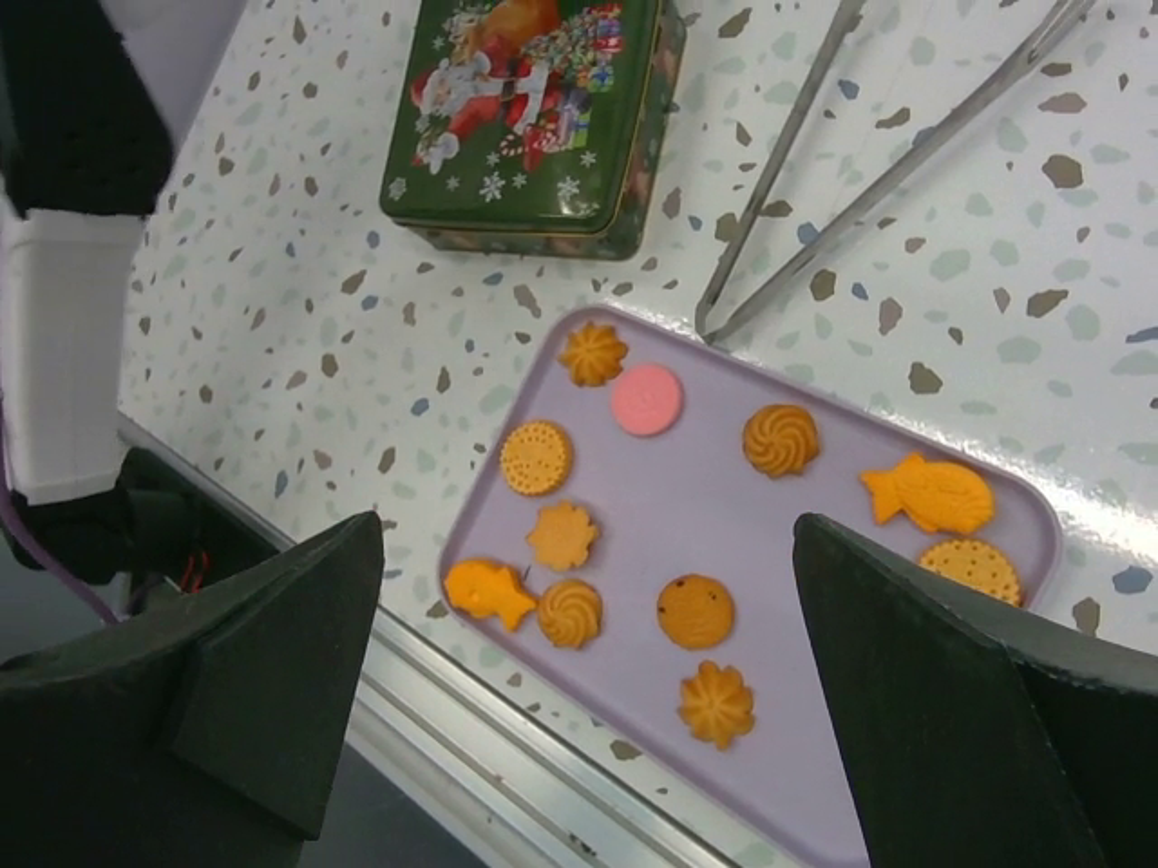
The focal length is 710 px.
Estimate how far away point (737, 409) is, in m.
0.411
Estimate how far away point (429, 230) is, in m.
0.474
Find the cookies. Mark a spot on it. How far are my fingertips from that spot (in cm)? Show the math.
Where the fingertips would meet: at (586, 531), depth ≈ 14.9 cm
Cookies: at (695, 610), depth ≈ 39.6 cm
Ahead = object depth − fingertip depth = 39.6 − 14.9 = 24.7 cm
Right of the fingertips ≈ 5.8 cm
Down from the fingertips ≈ 7.4 cm
Distance = √(ahead² + right² + down²) = √(24.7² + 5.8² + 7.4²) = 26.4 cm
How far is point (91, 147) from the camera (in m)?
0.329
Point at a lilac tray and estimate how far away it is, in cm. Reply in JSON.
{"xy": [764, 561], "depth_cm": 39.2}
